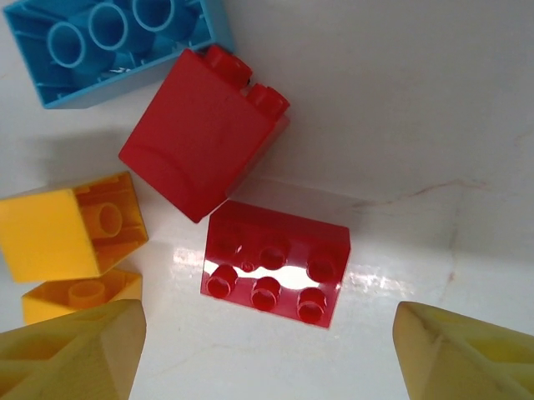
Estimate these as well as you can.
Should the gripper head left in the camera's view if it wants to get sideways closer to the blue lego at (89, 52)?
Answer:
yes
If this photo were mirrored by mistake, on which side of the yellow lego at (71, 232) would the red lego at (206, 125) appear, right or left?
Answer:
left
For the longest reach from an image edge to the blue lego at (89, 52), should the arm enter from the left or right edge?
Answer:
right
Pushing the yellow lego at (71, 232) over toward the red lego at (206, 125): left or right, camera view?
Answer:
right
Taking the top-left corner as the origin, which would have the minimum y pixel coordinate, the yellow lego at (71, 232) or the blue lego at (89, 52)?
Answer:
the blue lego
